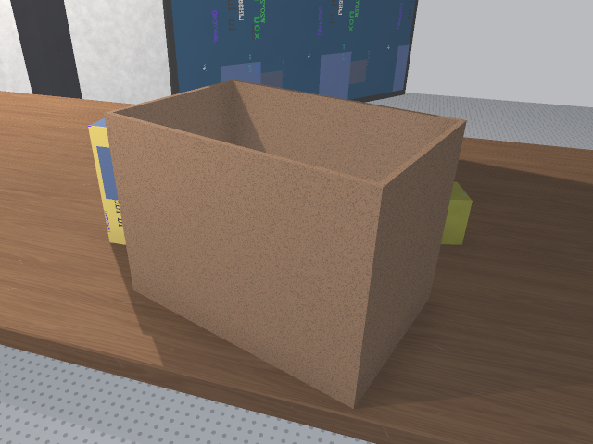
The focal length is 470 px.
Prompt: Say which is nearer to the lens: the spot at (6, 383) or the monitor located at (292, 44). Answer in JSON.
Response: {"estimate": "monitor located at (292, 44)"}

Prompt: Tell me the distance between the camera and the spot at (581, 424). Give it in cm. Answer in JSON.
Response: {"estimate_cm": 42.2}

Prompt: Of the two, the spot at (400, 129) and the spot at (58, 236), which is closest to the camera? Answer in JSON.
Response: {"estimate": "spot at (400, 129)"}

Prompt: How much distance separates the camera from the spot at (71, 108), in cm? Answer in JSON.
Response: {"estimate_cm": 126.1}

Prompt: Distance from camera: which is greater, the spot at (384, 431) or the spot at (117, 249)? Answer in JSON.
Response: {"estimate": "spot at (117, 249)"}

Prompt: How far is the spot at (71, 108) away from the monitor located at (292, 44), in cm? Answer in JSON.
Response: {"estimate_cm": 78.5}

